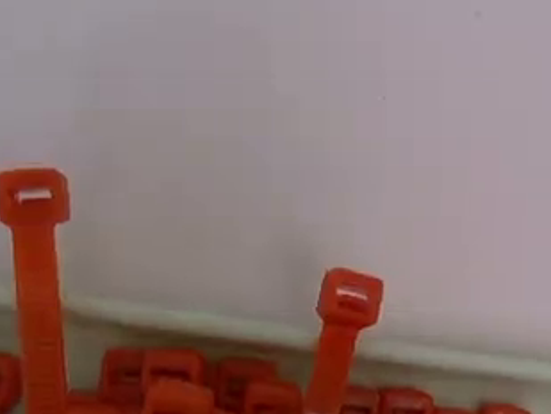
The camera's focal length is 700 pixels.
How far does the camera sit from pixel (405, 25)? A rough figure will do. around 14 centimetres
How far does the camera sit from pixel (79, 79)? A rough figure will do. around 14 centimetres
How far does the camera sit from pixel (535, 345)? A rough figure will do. around 13 centimetres
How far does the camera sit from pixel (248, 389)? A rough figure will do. around 11 centimetres
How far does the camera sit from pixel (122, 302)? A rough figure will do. around 12 centimetres
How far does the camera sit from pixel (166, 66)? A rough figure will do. around 14 centimetres
